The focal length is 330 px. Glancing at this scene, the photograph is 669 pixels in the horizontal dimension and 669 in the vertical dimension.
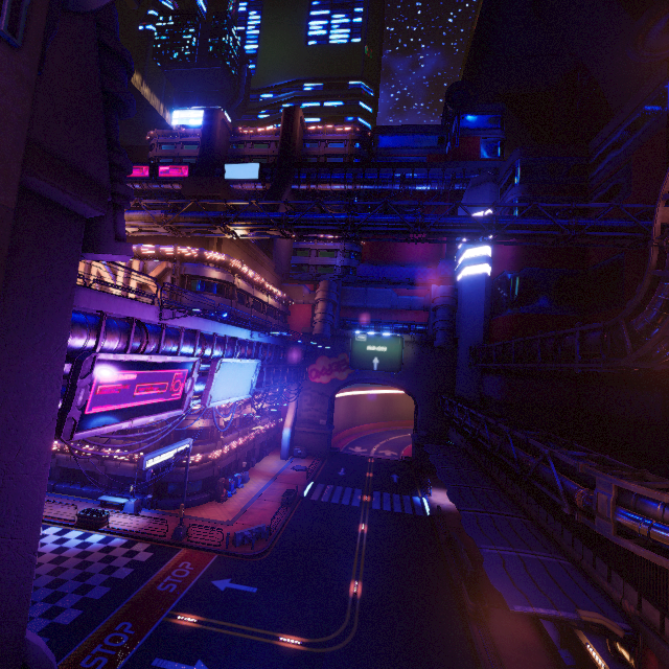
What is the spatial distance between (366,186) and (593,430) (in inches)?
1831

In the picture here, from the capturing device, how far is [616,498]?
11.9 meters

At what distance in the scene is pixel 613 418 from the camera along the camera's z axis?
3219cm

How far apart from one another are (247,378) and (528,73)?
78199mm

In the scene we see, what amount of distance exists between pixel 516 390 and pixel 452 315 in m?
13.1

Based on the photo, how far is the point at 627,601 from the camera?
40.5ft

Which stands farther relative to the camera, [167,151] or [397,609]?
[167,151]

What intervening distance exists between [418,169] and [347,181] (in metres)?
11.8

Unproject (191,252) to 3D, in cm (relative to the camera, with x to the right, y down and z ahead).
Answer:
(-1283, -738, 3008)

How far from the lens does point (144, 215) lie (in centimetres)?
2705

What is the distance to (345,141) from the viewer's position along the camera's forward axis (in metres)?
63.0

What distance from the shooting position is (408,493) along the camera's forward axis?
37.6 meters

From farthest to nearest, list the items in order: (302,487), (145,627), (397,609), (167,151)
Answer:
1. (167,151)
2. (302,487)
3. (397,609)
4. (145,627)

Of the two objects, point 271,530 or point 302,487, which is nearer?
point 271,530

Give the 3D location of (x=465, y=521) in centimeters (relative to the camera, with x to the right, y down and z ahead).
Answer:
(740, 1052, 1886)

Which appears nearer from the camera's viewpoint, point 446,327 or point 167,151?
point 446,327

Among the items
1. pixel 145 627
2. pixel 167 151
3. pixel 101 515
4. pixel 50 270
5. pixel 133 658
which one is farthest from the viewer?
pixel 167 151

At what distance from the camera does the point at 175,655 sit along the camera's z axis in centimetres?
1550

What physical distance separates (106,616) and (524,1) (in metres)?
84.8

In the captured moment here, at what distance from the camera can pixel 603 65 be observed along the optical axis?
4772 cm

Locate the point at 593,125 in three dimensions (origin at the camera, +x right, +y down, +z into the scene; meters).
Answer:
(44.38, -35.77, 57.38)

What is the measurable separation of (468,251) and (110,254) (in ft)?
150

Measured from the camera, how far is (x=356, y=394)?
6838 centimetres
